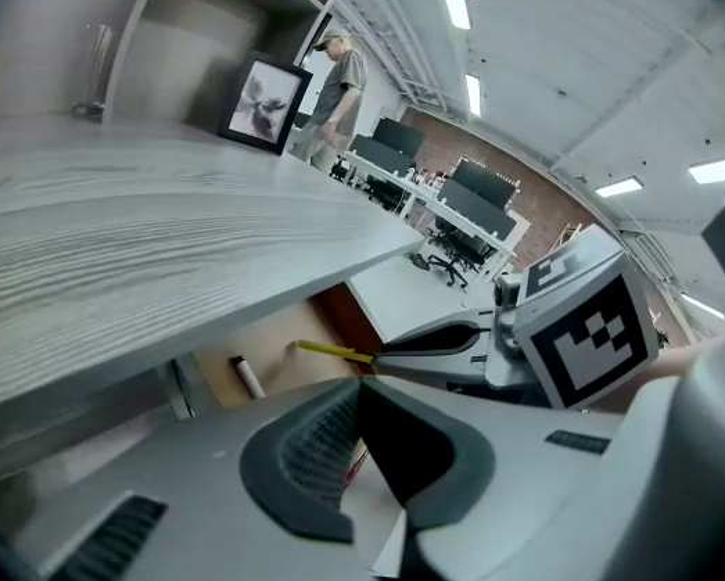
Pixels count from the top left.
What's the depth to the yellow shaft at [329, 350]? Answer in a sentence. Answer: I'd estimate 0.20 meters.
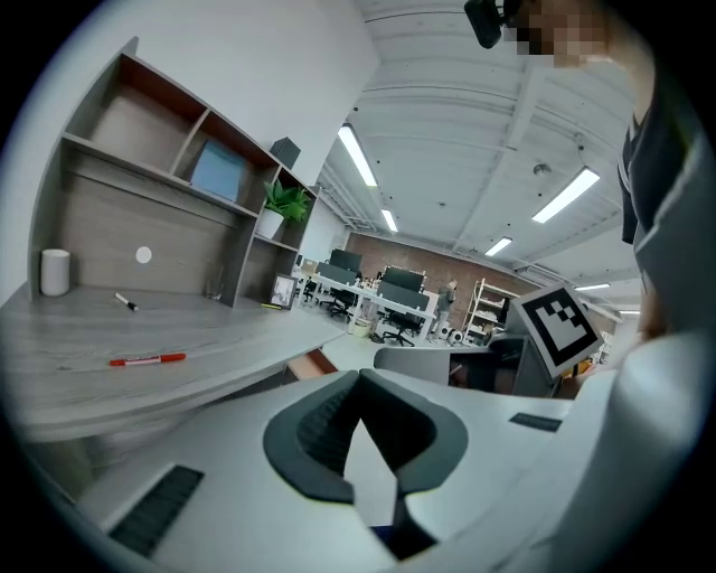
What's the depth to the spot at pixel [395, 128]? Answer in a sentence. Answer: I'd estimate 1.65 meters.
